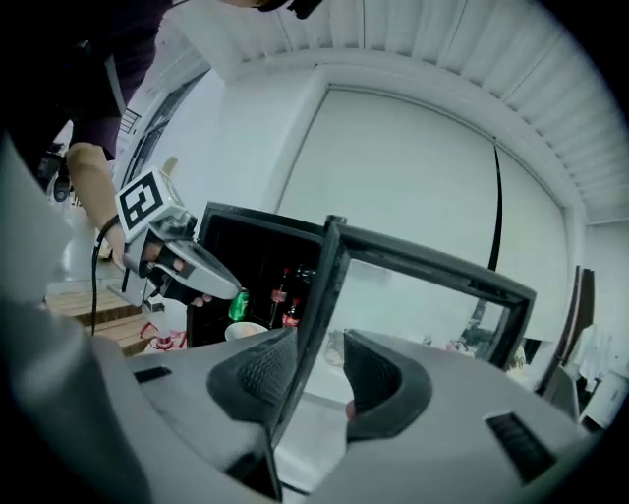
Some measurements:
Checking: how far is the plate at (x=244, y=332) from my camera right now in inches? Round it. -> 18
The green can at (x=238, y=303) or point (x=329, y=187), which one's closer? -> green can at (x=238, y=303)
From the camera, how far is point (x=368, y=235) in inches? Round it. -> 8
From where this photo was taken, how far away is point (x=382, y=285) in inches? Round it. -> 37
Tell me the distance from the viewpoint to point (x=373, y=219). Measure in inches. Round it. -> 36
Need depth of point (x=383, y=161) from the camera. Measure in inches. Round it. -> 36
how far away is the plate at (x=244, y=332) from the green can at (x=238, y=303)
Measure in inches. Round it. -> 4
